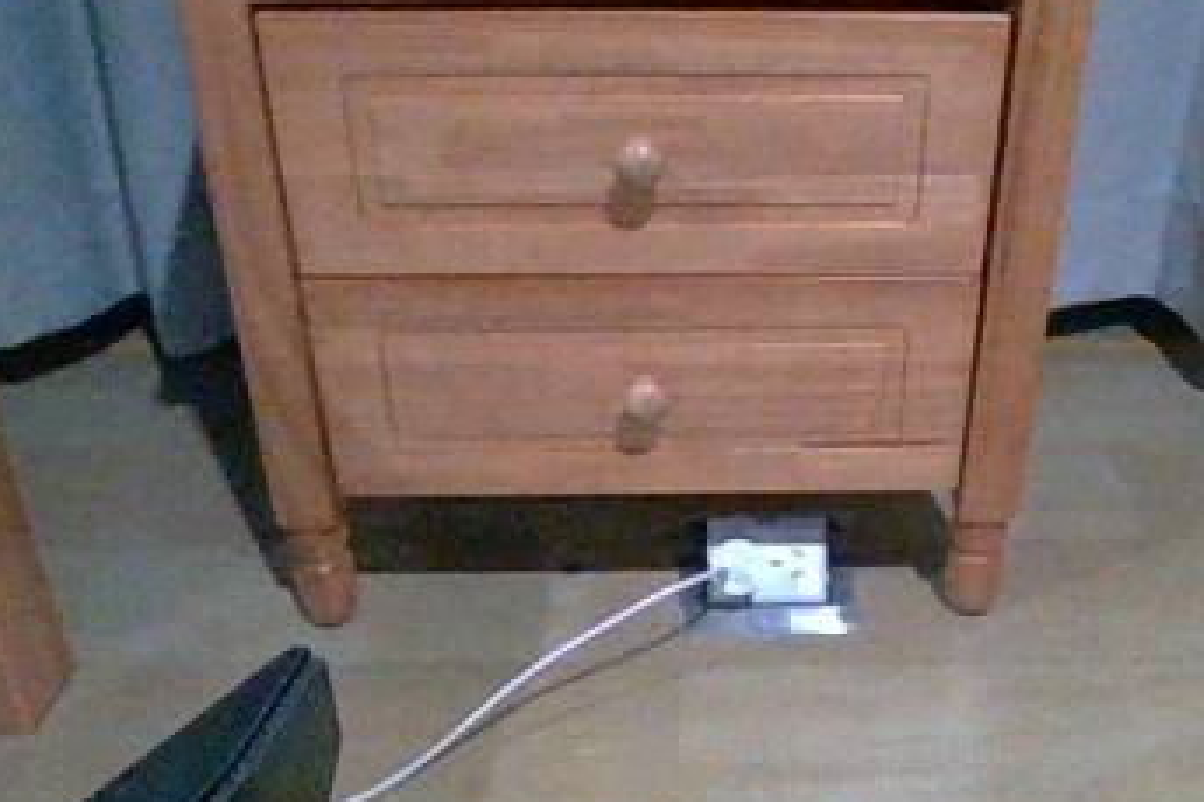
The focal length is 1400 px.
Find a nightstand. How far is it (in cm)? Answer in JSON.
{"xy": [635, 57], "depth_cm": 66.4}
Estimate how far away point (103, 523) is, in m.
0.958
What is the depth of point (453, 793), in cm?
75.8
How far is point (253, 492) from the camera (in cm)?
99.5
